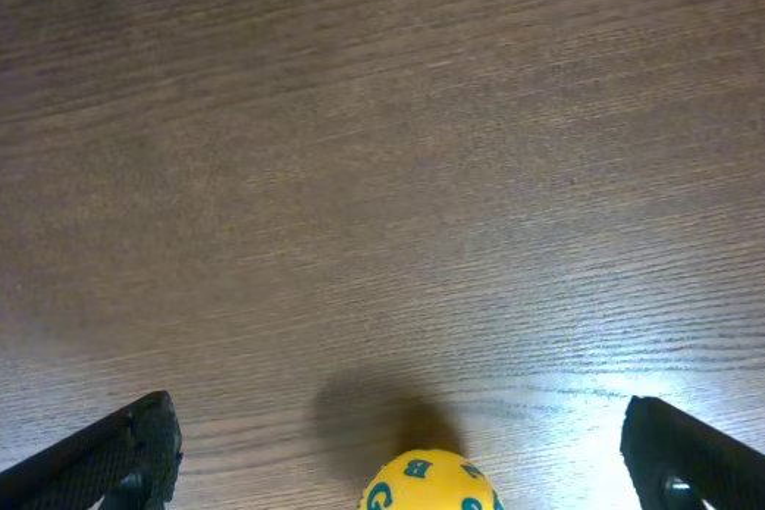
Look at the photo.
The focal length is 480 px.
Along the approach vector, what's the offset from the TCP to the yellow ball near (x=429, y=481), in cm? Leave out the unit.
6.4
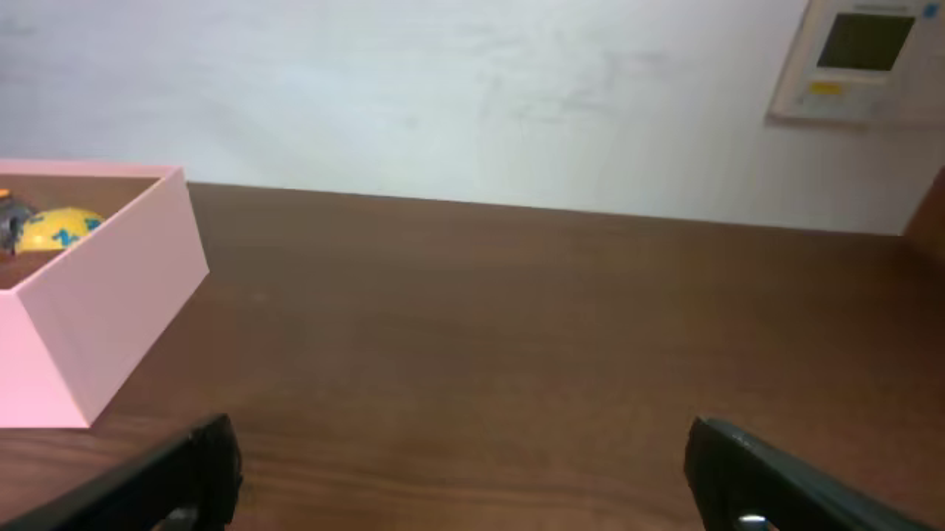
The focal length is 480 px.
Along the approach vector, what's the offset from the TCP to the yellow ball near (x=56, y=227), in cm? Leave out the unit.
27.0
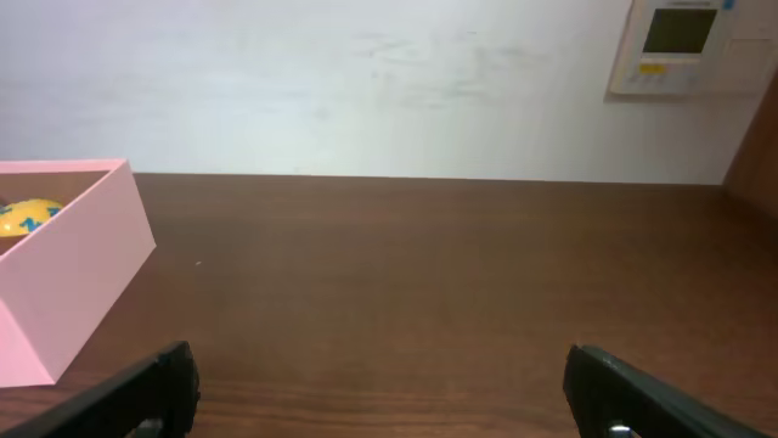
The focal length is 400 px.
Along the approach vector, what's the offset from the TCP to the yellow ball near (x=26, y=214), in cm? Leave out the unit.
25.6
